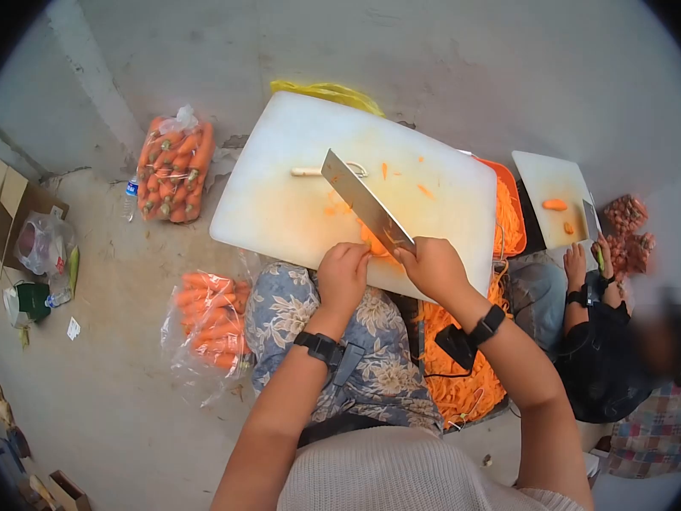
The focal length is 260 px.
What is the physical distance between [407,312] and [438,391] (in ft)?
0.793

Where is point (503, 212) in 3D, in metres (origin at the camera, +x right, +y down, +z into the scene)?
(0.462, -0.129, 0.634)

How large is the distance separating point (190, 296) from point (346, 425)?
0.479m

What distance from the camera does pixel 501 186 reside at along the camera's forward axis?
0.691 m

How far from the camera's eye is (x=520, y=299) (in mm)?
649

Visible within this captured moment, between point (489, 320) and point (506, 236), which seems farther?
point (506, 236)

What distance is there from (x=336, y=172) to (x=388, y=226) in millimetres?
111

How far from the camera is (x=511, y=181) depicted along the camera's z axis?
0.695 meters

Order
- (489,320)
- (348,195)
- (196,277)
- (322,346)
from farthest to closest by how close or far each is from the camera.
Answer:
(196,277)
(348,195)
(322,346)
(489,320)

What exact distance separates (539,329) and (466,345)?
0.500 m

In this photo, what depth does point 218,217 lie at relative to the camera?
42.7 centimetres

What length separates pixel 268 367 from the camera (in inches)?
15.22

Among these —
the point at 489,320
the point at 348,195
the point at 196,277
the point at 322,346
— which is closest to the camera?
the point at 489,320

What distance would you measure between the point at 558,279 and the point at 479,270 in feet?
1.063

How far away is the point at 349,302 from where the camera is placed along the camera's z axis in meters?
0.379

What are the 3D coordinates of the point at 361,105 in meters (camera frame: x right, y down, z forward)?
(0.056, -0.434, 0.662)

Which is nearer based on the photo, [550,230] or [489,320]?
[489,320]

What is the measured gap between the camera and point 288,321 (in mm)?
384

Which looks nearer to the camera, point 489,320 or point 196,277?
point 489,320

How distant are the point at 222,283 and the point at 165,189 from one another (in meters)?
0.362

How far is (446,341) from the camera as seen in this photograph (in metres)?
0.317

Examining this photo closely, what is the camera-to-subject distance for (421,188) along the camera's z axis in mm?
498

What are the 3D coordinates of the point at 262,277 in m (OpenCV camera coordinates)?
(-0.128, 0.035, 0.415)
